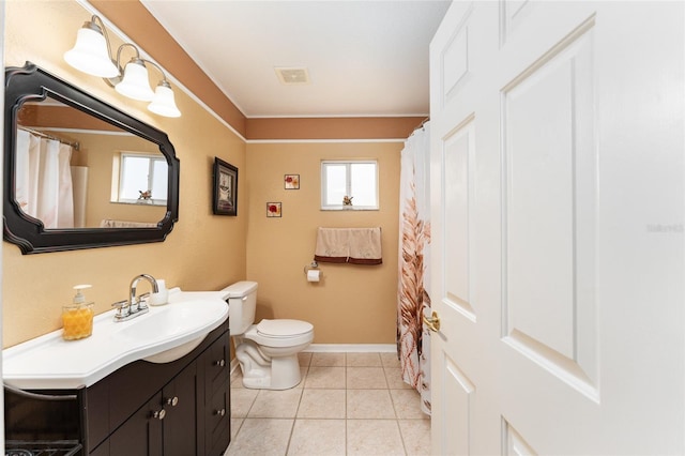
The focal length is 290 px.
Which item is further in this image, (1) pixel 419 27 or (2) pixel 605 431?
(1) pixel 419 27

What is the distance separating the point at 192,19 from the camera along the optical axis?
1.59m

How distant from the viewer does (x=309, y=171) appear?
2867mm

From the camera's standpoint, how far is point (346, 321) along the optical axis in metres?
2.88

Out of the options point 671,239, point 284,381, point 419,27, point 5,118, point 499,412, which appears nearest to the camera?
point 671,239

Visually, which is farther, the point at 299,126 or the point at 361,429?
the point at 299,126

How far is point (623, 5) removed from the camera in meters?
0.41

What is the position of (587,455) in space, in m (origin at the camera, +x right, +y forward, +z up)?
(0.40, 0.47, -0.37)

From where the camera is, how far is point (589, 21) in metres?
0.46

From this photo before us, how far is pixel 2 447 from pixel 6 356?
0.68 m

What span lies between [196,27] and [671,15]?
2.01 metres

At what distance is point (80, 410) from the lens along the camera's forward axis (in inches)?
30.5

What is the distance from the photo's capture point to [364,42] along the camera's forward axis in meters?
1.77

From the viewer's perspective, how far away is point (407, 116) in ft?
9.39

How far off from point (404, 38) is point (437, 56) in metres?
0.81

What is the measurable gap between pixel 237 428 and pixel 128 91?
1952mm

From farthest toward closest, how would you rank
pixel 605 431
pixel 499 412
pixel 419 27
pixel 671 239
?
pixel 419 27
pixel 499 412
pixel 605 431
pixel 671 239

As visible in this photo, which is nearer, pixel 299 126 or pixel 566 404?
pixel 566 404

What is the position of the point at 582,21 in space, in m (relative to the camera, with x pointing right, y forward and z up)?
(0.40, 0.47, 0.34)

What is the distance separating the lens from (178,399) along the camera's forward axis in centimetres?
115

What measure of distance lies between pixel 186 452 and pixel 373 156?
8.32 ft

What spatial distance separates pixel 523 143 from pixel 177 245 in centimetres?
181

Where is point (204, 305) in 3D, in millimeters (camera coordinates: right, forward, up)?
(-708, 1478, -399)
